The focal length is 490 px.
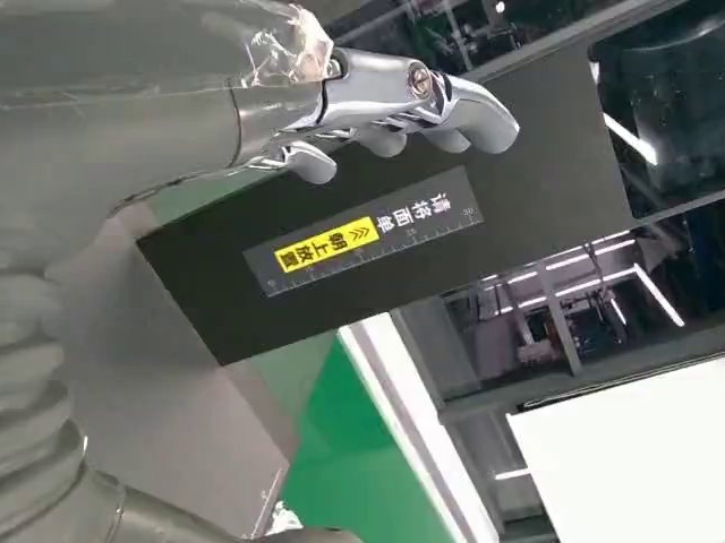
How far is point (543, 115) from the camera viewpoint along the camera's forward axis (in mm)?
337

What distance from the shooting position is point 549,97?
332mm

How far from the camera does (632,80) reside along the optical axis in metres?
0.319

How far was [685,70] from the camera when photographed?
310 mm

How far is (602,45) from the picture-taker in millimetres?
313
